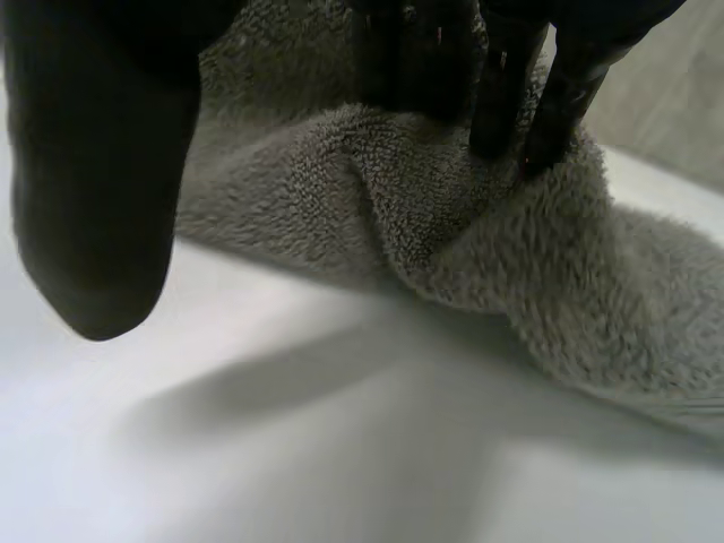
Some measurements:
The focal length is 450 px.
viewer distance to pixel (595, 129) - 56.8cm
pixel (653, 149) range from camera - 52.7cm
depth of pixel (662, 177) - 51.0cm
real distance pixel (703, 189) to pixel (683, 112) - 9.0cm
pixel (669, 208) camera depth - 42.1cm
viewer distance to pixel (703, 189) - 50.1cm
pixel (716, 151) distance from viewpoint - 48.5cm
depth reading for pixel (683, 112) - 49.7cm
